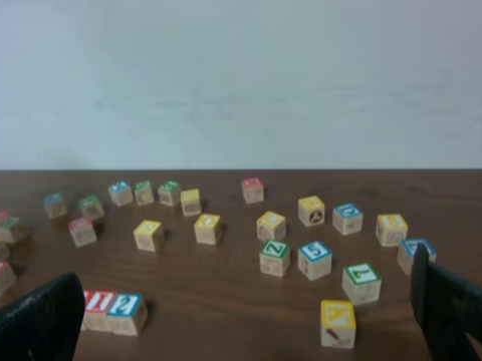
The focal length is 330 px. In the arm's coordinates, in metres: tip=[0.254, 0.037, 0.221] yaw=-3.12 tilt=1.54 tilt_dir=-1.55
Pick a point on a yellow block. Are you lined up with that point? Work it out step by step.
Yellow block: pixel (338, 317)
Spot straight below the gripper: below the image
Gap right in the image ≈ 0.075 m
Gap up in the image ≈ 0.151 m
Image right, in the arm's axes = (cos(yaw), sin(yaw)) = (cos(-3.12), sin(-3.12)) = (-1.000, -0.022)
Image up, in the arm's axes = (-sin(yaw), cos(yaw)) = (0.022, -1.000)
Move = gap right * image right + gap up * image up = 0.075 * (-1.000, -0.022) + 0.151 * (0.022, -1.000) = (-0.072, -0.153) m
Target = tip + move = (0.254, 0.037) + (-0.072, -0.153) = (0.182, -0.116) m
Length of the move = sqrt((-0.072)^2 + (-0.153)^2) = 0.169 m
Lined up (within 0.02 m)? 0.169 >= 0.02, so no
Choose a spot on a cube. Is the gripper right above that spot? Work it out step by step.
Cube: pixel (360, 279)
Spot straight below the gripper: below the image
Gap right in the image ≈ 0.111 m
Gap up in the image ≈ 0.197 m
Image right, in the arm's axes = (cos(yaw), sin(yaw)) = (cos(-3.12), sin(-3.12)) = (-1.000, -0.022)
Image up, in the arm's axes = (-sin(yaw), cos(yaw)) = (0.022, -1.000)
Move = gap right * image right + gap up * image up = 0.111 * (-1.000, -0.022) + 0.197 * (0.022, -1.000) = (-0.107, -0.199) m
Target = tip + move = (0.254, 0.037) + (-0.107, -0.199) = (0.147, -0.162) m
Length of the move = sqrt((-0.107)^2 + (-0.199)^2) = 0.226 m
Lined up (within 0.02 m)? 0.226 >= 0.02, so no
